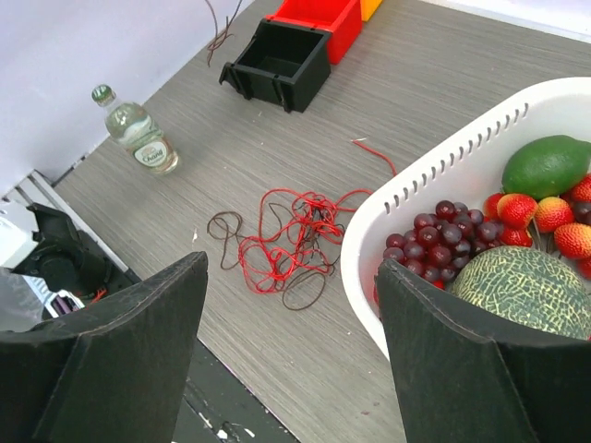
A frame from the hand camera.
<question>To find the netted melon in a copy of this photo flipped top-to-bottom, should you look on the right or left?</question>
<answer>Right</answer>
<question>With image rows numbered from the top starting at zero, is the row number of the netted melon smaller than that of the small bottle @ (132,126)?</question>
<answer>No</answer>
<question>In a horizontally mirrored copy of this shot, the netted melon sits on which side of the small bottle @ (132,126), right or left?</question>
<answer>Left</answer>
